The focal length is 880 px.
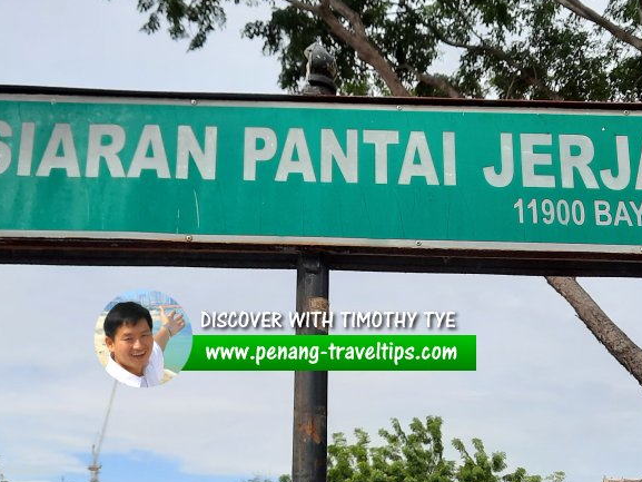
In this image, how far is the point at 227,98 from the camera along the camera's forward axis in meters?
2.65

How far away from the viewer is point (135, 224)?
98.0 inches

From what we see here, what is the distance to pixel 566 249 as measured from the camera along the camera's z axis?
253 cm

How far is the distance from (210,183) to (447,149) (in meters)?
0.70

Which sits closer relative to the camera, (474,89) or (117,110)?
(117,110)

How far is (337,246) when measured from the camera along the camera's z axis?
2467 millimetres

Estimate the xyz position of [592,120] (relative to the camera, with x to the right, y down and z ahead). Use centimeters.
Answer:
(82, -36, 269)

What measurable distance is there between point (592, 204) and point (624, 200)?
0.10 m

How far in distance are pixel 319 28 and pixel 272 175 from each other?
12.8 metres

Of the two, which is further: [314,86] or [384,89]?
[384,89]

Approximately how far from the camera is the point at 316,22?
588 inches

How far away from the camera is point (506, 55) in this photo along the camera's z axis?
1465cm

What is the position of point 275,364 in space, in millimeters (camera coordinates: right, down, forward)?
(-119, 322, 2266)

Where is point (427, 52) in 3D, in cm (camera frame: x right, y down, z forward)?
(179, -315, 1502)

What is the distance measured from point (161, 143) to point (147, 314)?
0.54 meters

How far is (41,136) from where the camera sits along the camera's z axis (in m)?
2.60

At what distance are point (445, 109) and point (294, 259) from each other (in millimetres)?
653

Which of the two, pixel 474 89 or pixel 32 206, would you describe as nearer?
pixel 32 206

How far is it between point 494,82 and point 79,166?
13.1 meters

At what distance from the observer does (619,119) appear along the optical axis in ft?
8.86

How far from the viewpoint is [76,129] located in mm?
2619
